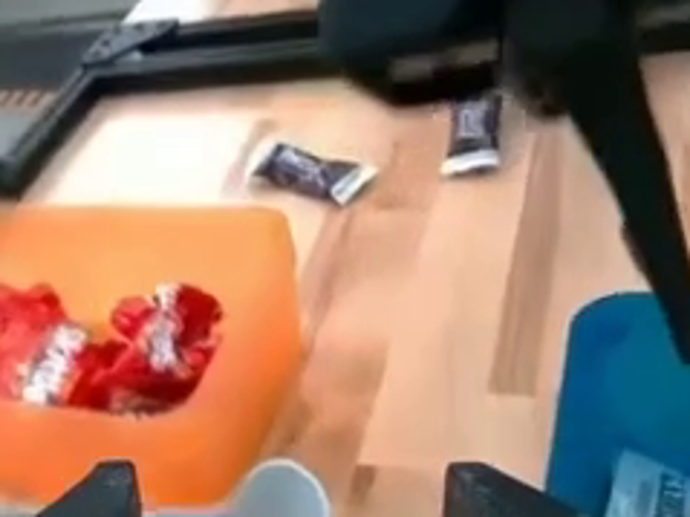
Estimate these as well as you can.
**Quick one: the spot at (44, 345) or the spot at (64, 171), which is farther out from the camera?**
The spot at (64, 171)

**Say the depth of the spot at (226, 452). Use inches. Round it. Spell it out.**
Thirteen inches

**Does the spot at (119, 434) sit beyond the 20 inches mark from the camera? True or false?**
False

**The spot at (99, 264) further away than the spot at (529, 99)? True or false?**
True

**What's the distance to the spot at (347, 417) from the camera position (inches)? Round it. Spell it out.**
Fifteen inches

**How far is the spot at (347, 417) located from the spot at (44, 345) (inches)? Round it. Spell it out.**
Six inches

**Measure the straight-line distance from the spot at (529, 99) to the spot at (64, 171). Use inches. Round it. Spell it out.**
Eighteen inches

